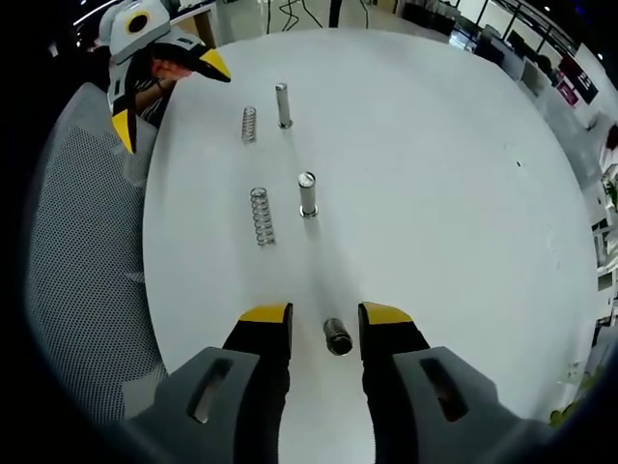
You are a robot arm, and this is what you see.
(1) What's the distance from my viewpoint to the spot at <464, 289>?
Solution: 167 mm
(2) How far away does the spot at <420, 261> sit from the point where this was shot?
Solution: 178 mm
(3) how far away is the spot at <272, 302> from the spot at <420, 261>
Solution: 141 mm
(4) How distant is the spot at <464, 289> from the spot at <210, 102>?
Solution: 431 mm
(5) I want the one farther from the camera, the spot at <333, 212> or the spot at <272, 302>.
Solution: the spot at <333, 212>
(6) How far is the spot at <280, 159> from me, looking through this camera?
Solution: 213 mm
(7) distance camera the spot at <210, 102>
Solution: 255 mm
